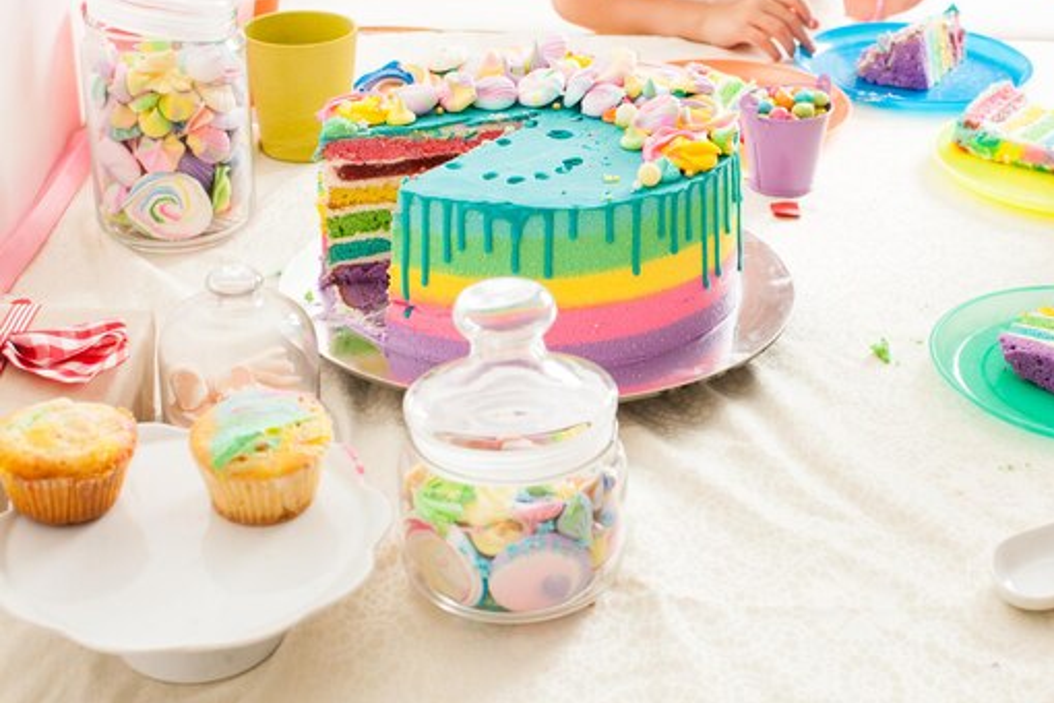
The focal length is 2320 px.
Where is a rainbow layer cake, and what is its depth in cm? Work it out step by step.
Position in the image: (536, 197)
Edges: (321, 193), (738, 205)
Size in the image = √((738 - 321)² + (205 - 193)²) = 417 px
True size ≈ 24.9 cm
Distance from the camera = focal length · true size / size in the image = 2320 · 24.9 / 417 = 138.5 cm
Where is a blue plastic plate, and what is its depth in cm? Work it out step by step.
Position in the image: (933, 100)
Edges: (796, 60), (1028, 77)
Size in the image = √((1028 - 796)² + (77 - 60)²) = 233 px
True size ≈ 18.4 cm
Distance from the camera = focal length · true size / size in the image = 2320 · 18.4 / 233 = 183.2 cm
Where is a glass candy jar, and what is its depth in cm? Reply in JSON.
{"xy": [168, 94], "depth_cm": 145.8}
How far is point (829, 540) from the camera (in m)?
1.213
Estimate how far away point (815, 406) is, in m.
1.332
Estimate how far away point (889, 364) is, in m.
1.373
